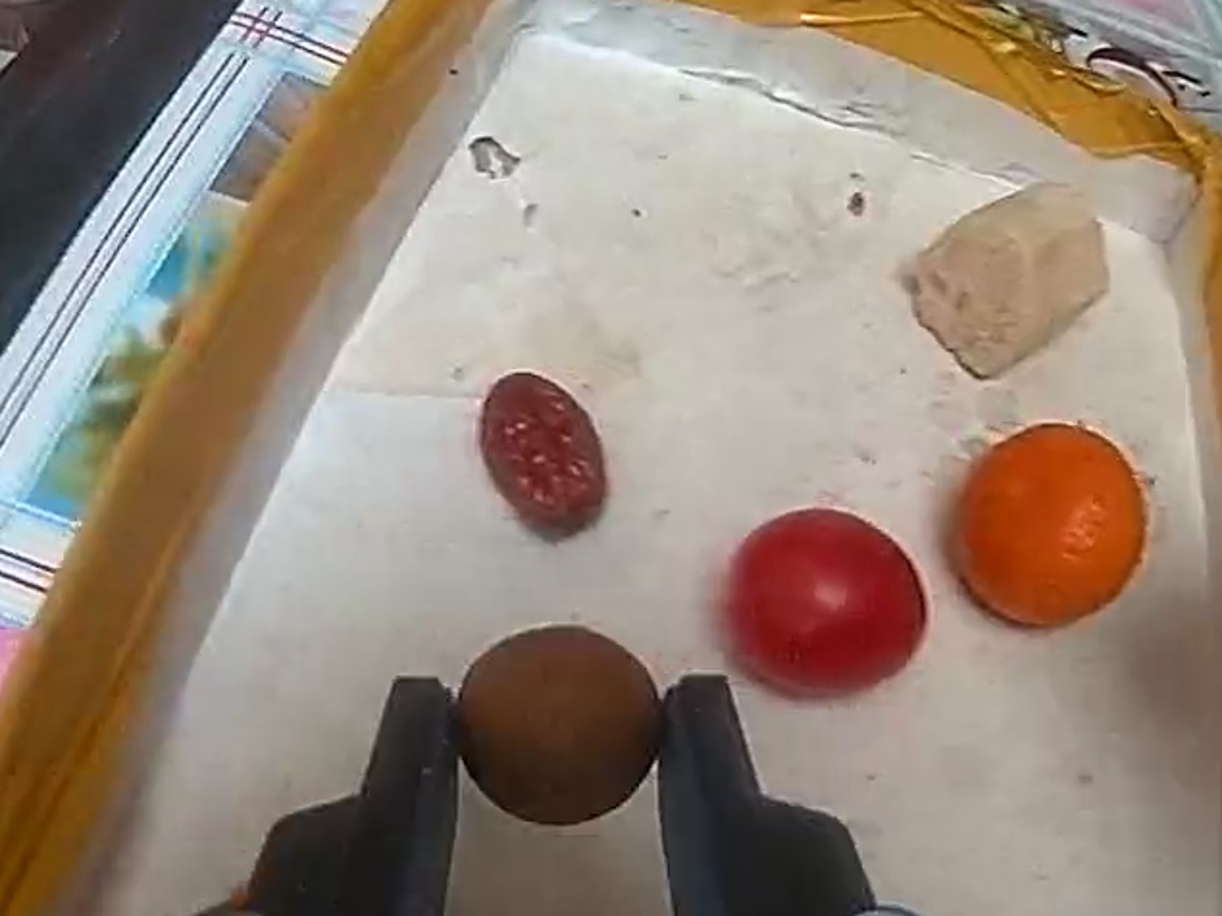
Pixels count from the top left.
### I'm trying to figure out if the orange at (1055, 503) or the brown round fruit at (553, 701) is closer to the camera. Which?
Looks like the brown round fruit.

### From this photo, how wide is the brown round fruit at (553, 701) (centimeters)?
About 2.0 centimeters.

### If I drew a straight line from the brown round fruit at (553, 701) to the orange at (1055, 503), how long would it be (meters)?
About 0.113 meters apart.

